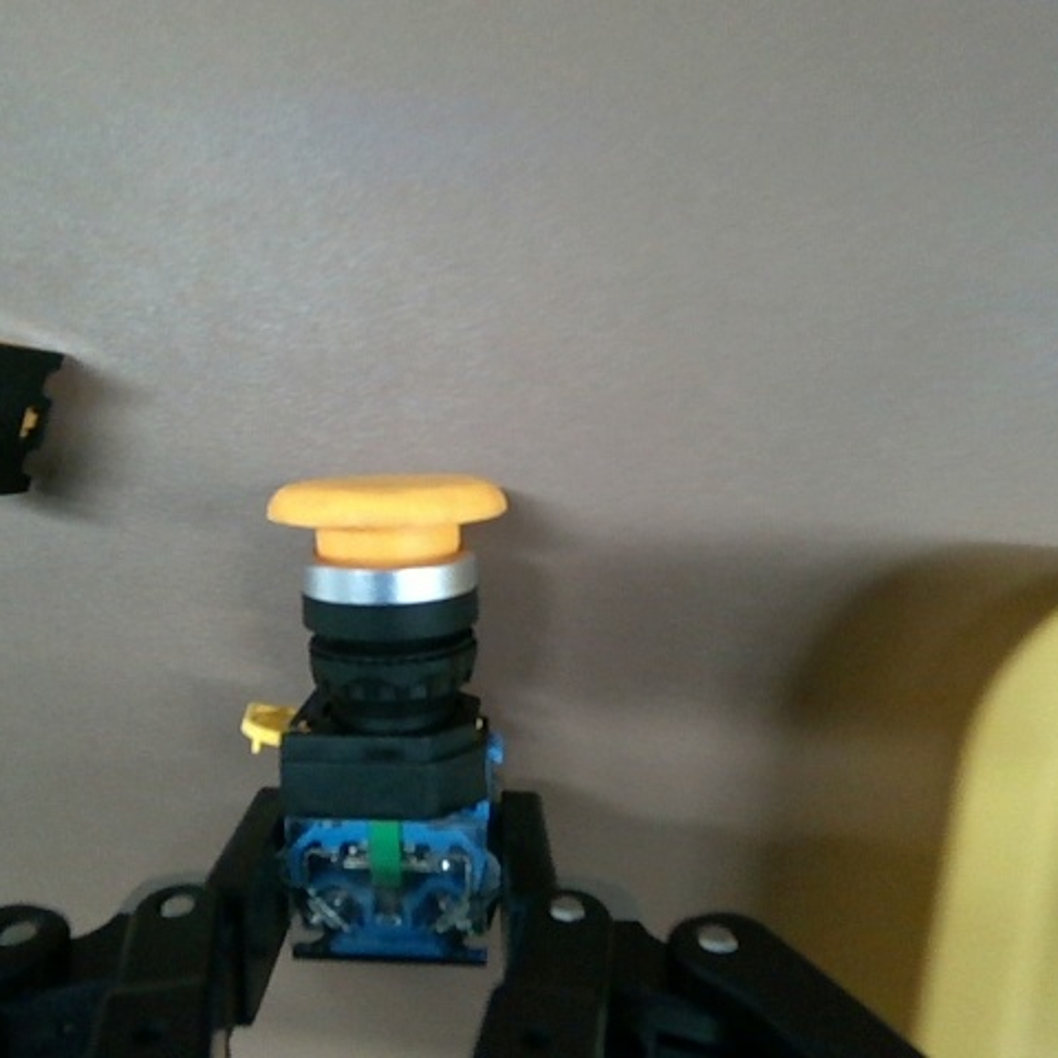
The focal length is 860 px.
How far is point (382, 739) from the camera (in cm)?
13.4
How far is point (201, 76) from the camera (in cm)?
15.6
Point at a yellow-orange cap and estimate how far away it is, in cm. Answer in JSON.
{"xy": [382, 519], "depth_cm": 13.0}
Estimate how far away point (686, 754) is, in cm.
16.1
